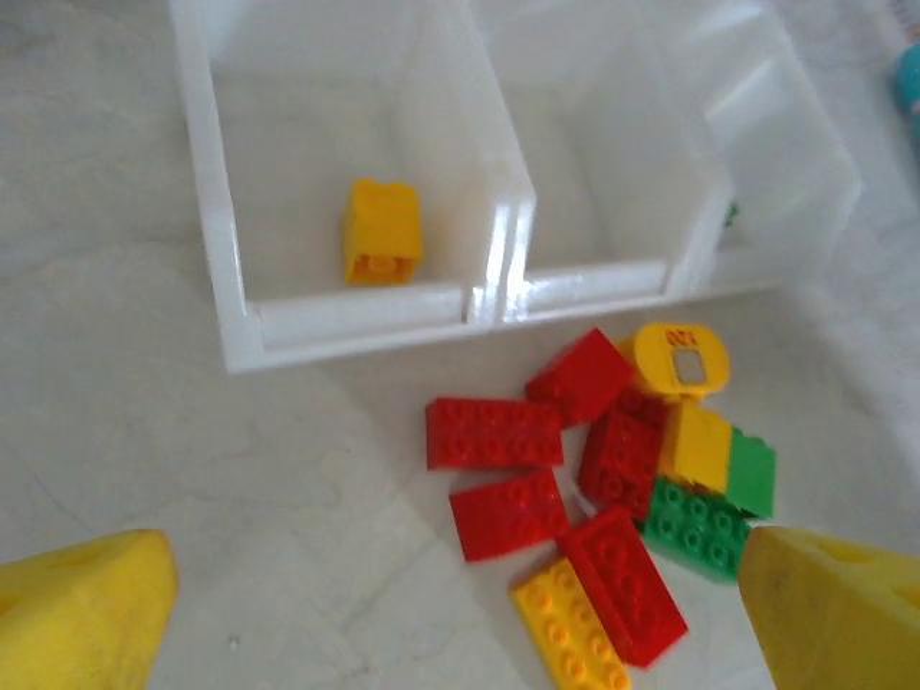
**Question:** With the camera turned upside down around its lens axis, which side of the yellow lego seen at (557, 611) would the yellow brick seen at (697, 434) be on, right or left?
1. left
2. right
**Answer:** 1.

**Question:** If the yellow lego seen at (557, 611) tows the yellow brick seen at (697, 434) behind it, which way is the pair heading in the image, right or left?
1. right
2. left
**Answer:** 2.

